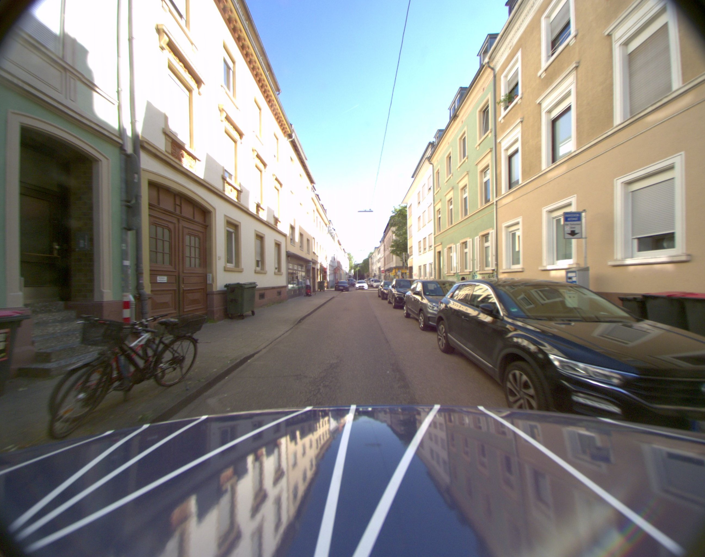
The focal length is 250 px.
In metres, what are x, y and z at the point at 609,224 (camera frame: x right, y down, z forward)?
(6.57, -1.47, 6.36)

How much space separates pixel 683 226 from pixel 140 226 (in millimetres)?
11510

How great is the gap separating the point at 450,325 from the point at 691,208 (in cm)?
525

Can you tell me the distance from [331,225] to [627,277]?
40.6 m

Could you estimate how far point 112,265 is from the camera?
16.9 feet

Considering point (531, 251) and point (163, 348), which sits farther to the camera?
point (531, 251)

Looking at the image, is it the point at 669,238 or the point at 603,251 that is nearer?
the point at 669,238

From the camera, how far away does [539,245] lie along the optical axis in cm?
884

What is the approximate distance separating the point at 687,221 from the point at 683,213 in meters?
0.18

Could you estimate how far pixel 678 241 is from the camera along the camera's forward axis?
16.3 ft

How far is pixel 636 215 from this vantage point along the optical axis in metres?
5.89

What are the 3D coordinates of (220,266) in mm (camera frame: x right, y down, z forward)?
(-4910, -542, 9153)

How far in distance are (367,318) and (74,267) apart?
8442 millimetres

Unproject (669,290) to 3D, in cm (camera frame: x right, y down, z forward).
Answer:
(655, 19, 513)

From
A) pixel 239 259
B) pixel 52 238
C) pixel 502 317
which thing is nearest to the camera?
pixel 502 317

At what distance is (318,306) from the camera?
14906 mm

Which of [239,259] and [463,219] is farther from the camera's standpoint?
[463,219]

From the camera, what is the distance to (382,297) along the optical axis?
18.4m

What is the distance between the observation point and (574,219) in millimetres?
6670

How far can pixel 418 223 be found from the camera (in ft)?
89.0

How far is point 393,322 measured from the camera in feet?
30.8

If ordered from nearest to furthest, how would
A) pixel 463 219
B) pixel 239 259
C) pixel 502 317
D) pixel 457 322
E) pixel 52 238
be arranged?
pixel 502 317 < pixel 457 322 < pixel 52 238 < pixel 239 259 < pixel 463 219

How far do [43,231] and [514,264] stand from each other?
46.9ft
